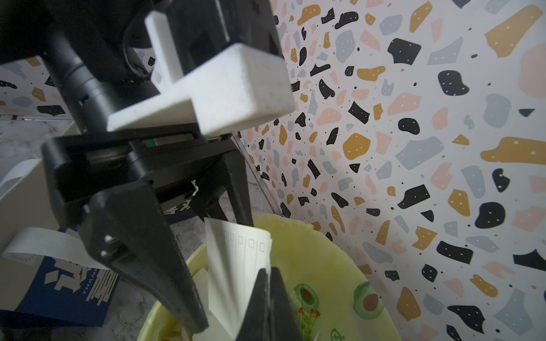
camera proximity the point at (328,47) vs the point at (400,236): The point at (400,236).
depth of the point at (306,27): 20.2 in.
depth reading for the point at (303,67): 21.2 in.
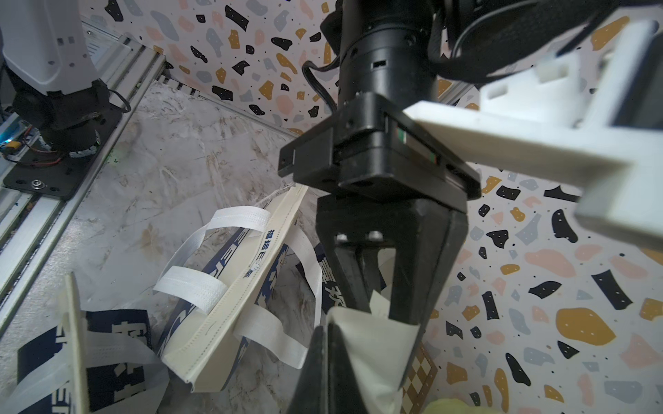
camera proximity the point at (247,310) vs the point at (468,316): The point at (247,310).
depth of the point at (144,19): 20.8 in.
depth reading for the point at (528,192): 19.3 in.
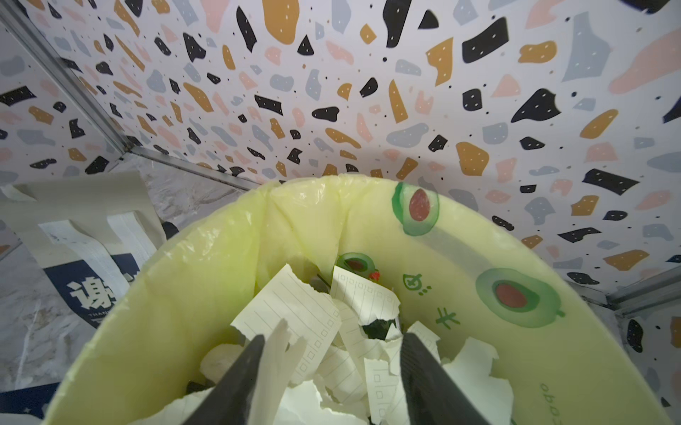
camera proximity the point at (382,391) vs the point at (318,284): The point at (382,391).
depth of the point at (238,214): 6.3 in.
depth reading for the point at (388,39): 11.2 in.
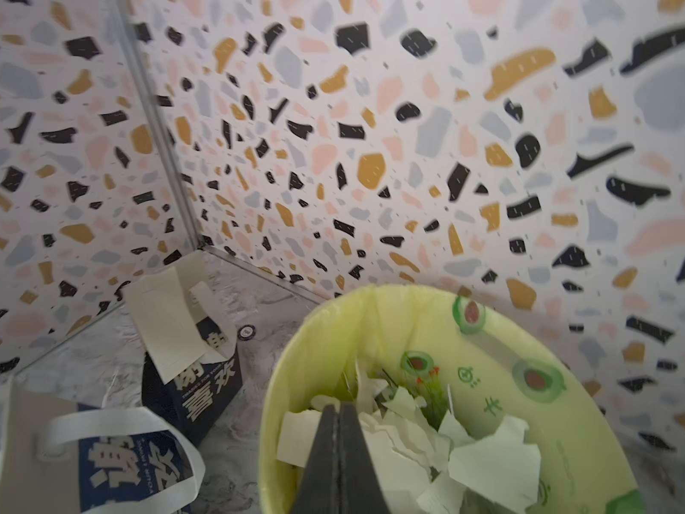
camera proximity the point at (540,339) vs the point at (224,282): The point at (540,339).
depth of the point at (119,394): 21.0 in.
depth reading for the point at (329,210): 23.9 in.
